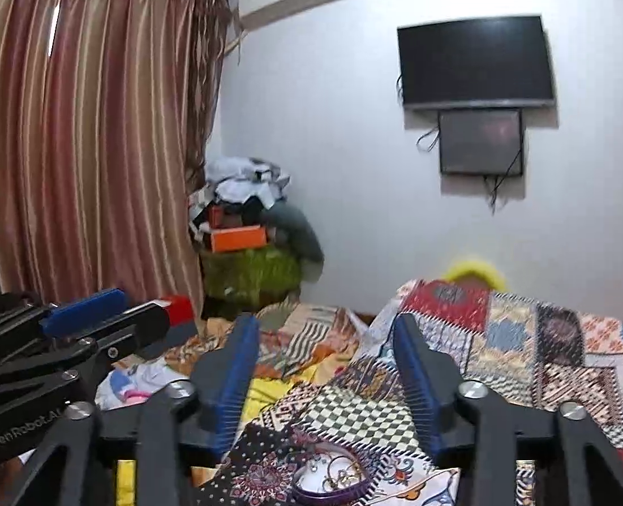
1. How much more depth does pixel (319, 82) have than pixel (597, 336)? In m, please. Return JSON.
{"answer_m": 1.15}
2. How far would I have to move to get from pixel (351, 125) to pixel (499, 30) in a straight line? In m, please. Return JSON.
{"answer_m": 0.93}
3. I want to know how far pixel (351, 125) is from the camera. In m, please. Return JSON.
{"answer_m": 1.77}
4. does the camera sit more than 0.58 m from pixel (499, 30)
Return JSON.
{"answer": true}
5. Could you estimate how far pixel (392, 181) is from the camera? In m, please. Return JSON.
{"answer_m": 1.71}
